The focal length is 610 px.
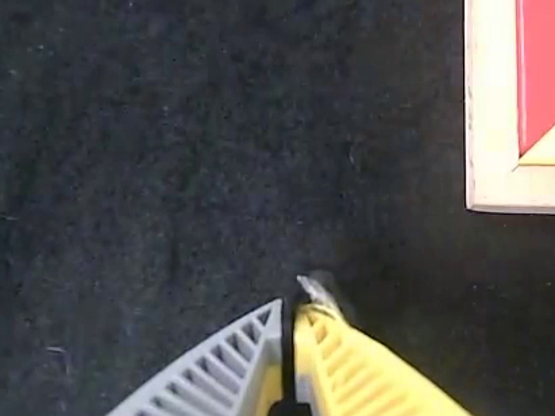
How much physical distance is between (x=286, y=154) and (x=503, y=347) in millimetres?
65

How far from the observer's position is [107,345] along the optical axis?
0.141 metres

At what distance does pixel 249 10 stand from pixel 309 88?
0.025 m

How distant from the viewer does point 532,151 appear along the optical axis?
136mm

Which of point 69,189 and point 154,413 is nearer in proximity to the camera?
point 154,413

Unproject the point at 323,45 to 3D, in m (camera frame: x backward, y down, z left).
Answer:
(-0.143, -0.038, -0.011)

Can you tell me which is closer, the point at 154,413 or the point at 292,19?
the point at 154,413

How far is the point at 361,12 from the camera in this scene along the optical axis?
14.3cm

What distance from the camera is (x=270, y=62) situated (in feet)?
0.476

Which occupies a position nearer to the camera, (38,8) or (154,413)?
(154,413)

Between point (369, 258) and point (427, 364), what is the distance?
2.6 cm

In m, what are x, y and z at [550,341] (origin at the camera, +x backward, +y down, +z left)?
(-0.132, 0.029, -0.060)

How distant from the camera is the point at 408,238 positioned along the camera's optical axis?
13.7 cm

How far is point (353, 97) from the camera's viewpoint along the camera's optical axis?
5.56 inches

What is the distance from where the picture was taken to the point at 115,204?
144 millimetres

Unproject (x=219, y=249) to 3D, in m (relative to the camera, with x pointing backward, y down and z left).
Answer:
(-0.141, 0.009, 0.013)

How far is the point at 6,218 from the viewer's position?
0.146 m

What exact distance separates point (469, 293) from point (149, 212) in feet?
0.246

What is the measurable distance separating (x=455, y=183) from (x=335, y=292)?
3.7cm

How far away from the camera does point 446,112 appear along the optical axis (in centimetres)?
14.0

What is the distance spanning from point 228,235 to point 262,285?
0.014m
